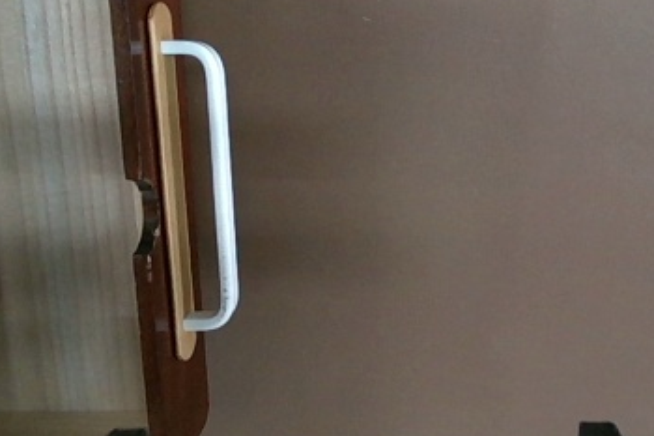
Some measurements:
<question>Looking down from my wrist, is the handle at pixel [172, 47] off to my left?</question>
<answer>Yes.</answer>
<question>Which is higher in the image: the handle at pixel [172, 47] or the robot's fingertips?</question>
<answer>The handle at pixel [172, 47].</answer>
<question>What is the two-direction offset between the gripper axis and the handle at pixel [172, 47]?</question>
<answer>4.6 inches left, 3.1 inches up.</answer>
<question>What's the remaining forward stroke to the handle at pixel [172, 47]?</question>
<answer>9.6 inches.</answer>
